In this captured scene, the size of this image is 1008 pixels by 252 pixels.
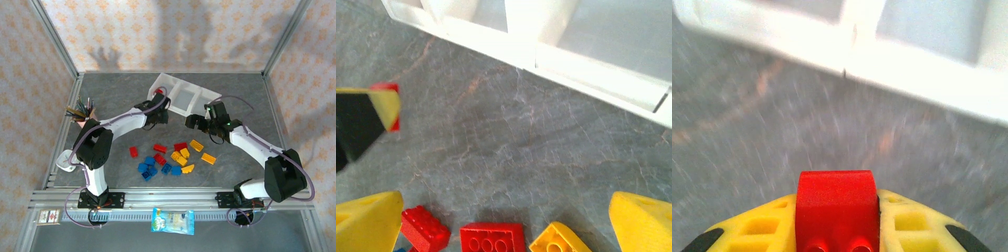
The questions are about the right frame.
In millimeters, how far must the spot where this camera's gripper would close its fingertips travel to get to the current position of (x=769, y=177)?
87

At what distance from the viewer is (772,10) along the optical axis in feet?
0.431

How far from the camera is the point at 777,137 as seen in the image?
16.6cm

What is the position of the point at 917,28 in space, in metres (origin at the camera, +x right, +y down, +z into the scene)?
(0.072, -0.087, 0.184)

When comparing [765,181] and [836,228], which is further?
[765,181]

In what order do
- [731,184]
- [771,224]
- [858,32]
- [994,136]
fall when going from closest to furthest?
[771,224] → [858,32] → [731,184] → [994,136]

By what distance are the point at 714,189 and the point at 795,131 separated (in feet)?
0.249

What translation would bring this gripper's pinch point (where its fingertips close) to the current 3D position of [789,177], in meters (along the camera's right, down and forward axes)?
(-0.039, 0.005, 0.069)

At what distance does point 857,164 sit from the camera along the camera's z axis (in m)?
0.167

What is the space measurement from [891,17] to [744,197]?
0.641ft

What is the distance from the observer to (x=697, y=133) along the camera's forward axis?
16.2 cm

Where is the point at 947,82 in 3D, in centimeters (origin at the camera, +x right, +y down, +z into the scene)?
(7.5, -3.0, 14.0)

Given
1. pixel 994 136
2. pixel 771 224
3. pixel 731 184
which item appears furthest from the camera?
pixel 994 136

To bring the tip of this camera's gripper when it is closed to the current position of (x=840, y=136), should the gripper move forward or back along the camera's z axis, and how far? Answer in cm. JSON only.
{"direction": "forward", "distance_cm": 7.6}

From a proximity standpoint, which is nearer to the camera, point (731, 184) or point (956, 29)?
point (731, 184)

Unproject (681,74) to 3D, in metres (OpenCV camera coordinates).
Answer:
(-0.127, -0.043, 0.167)

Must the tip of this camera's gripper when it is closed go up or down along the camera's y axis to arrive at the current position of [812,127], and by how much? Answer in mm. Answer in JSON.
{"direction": "up", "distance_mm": 34}

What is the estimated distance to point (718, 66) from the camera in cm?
17.0

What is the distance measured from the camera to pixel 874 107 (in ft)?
0.572

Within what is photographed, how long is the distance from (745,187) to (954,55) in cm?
21.0

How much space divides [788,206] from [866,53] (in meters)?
0.104

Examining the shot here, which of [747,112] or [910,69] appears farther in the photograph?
[747,112]

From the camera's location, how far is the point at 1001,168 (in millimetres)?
175

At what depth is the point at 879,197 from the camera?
0.271ft

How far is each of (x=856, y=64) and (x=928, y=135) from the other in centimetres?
8.8

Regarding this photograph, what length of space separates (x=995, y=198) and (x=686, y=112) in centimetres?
26.3

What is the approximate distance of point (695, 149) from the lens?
0.525ft
